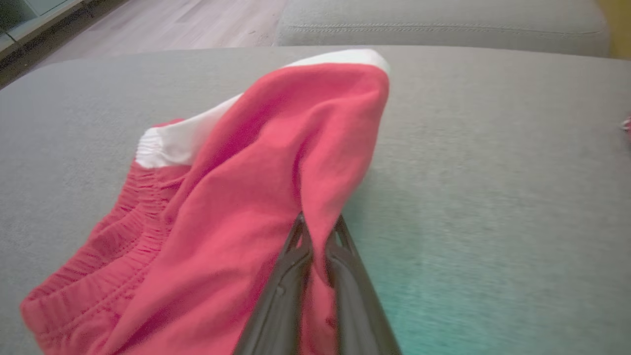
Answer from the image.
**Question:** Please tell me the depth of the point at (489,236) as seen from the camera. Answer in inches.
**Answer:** 5.0 inches, roughly.

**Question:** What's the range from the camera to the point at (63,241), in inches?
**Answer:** The point at (63,241) sits about 6.3 inches away.

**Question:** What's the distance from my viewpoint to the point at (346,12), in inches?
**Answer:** About 15.2 inches from the camera.

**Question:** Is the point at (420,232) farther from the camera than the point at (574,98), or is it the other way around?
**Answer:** Probably the point at (574,98).

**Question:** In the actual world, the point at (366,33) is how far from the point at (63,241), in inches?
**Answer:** Approximately 17.5 inches.

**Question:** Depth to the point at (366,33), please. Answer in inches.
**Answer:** The camera is 15.0 inches from the point at (366,33).

